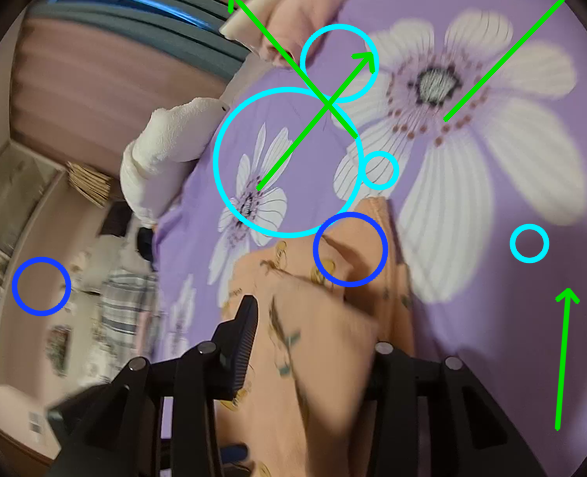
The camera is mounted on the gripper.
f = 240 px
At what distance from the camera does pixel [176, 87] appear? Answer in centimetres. 98.9cm
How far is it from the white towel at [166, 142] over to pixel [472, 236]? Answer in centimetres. 50.0cm
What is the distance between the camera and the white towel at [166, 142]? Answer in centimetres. 40.4cm
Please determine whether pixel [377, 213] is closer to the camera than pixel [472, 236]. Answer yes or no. no
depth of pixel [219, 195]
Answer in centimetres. 46.1cm
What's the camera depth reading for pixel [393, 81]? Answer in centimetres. 15.3cm
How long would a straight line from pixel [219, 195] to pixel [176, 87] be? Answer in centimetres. 102.3cm
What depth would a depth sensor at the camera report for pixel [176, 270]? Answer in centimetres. 59.0cm
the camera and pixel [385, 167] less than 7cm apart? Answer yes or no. no
